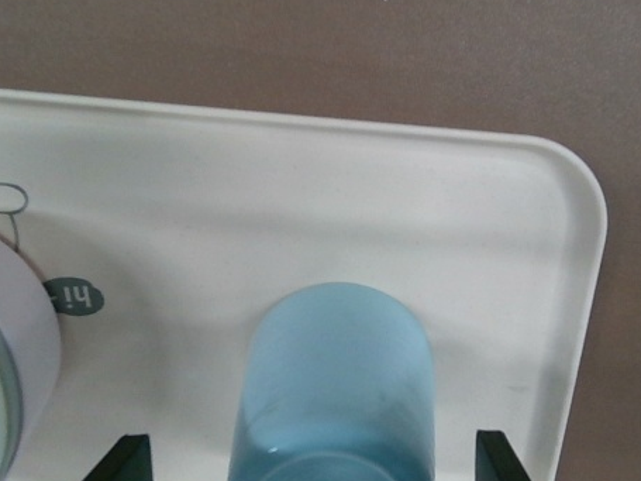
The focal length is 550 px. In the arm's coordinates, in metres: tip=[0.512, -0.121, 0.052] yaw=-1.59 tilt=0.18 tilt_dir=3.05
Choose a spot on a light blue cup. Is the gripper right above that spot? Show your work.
Light blue cup: at (333, 459)
Going straight down, the gripper lands at: (316, 442)
Error right in the image ≈ 0.008 m
Error up in the image ≈ 0.017 m, ignoring height (the point only appears below the landing spot because of the viewpoint)
Image right, in the arm's axes = (cos(yaw), sin(yaw)) = (cos(-1.59), sin(-1.59)) = (-0.019, -1.000)
Image up, in the arm's axes = (-sin(yaw), cos(yaw)) = (1.000, -0.019)
Move = error right · image right + error up · image up = 0.008 · (-0.019, -1.000) + 0.017 · (1.000, -0.019) = (0.017, -0.008) m
New position = tip + move = (0.512, -0.121) + (0.017, -0.008) = (0.529, -0.129) m
Distance to move = √(0.017² + (-0.008)²) = 0.019 m
Lined up (within 0.02 m)? 0.019 < 0.02, so yes
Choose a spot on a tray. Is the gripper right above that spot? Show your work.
Tray: at (166, 222)
Going straight down, the gripper lands at: (316, 442)
Error right in the image ≈ -0.058 m
Error up in the image ≈ 0.055 m
Image right, in the arm's axes = (cos(yaw), sin(yaw)) = (cos(-1.59), sin(-1.59)) = (-0.019, -1.000)
Image up, in the arm's axes = (-sin(yaw), cos(yaw)) = (1.000, -0.019)
Move = error right · image right + error up · image up = -0.058 · (-0.019, -1.000) + 0.055 · (1.000, -0.019) = (0.056, 0.057) m
New position = tip + move = (0.512, -0.121) + (0.056, 0.057) = (0.568, -0.064) m
Distance to move = √(0.056² + 0.057²) = 0.080 m
Lined up (within 0.02 m)? 0.080 ≥ 0.02, so no
